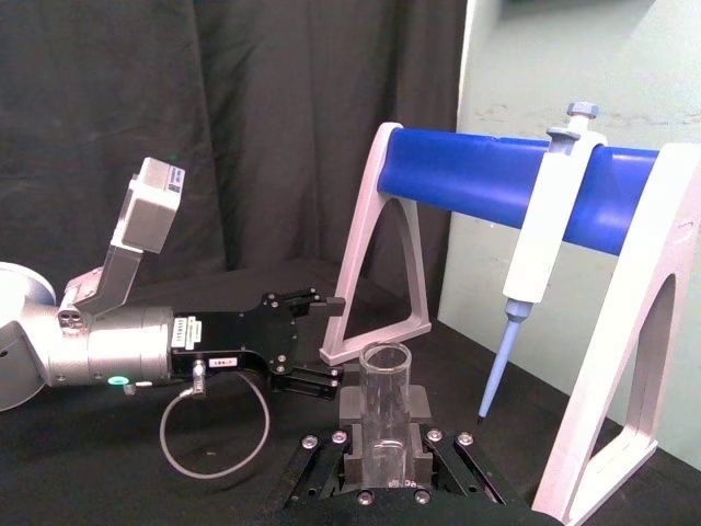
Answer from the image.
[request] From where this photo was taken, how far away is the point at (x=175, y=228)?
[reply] Measured from the camera, the point at (x=175, y=228) is 726 millimetres away.
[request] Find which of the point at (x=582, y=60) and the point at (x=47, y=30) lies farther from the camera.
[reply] As for the point at (x=582, y=60) and the point at (x=47, y=30), the farther away is the point at (x=582, y=60).
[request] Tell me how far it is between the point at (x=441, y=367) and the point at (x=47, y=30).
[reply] The actual distance between the point at (x=441, y=367) and the point at (x=47, y=30) is close to 662 millimetres.
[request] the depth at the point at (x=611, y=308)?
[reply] The point at (x=611, y=308) sits 272 millimetres from the camera.
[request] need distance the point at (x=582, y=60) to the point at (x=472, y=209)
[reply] The distance from the point at (x=582, y=60) to the point at (x=472, y=209) is 477 millimetres.
